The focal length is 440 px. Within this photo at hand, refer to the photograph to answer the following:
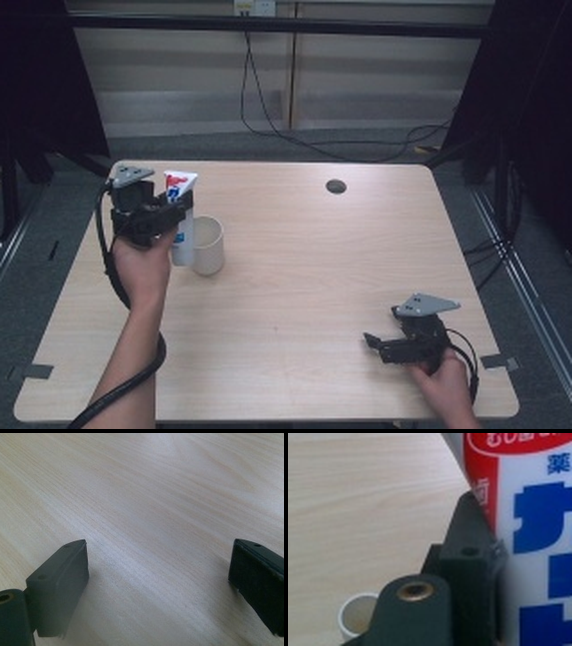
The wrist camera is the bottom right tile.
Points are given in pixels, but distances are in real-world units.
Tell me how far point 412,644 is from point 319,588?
0.912 ft

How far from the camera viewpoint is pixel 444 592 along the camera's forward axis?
0.072 metres

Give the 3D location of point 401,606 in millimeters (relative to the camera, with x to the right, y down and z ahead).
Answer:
(-4, 10, 70)

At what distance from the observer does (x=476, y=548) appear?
0.078 meters

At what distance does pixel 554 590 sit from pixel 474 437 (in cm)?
3.3

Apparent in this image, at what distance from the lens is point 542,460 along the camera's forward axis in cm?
7.5

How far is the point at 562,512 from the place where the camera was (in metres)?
0.077

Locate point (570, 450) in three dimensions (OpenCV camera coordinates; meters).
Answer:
(0.025, -0.016, 0.073)

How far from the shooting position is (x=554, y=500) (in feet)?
0.252

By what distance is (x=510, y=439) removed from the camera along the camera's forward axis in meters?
0.075

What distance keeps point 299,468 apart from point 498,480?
35.4 cm

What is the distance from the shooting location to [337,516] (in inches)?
14.66

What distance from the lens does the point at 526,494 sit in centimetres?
7.8

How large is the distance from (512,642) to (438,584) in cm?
2.4

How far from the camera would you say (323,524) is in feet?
1.201

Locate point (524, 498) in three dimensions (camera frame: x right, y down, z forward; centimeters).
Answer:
(1.7, -0.7, 7.8)

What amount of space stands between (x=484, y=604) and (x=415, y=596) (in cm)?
1.3

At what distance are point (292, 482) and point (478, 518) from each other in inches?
13.16
